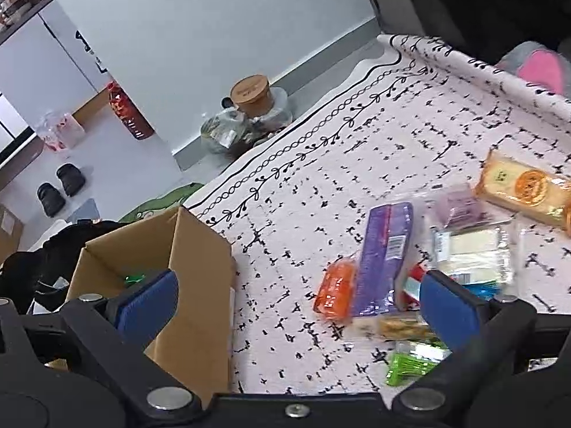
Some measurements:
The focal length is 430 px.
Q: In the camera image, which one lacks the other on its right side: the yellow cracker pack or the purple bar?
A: the yellow cracker pack
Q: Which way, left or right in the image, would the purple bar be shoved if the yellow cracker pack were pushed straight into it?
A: left
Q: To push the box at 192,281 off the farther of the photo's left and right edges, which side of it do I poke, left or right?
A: left
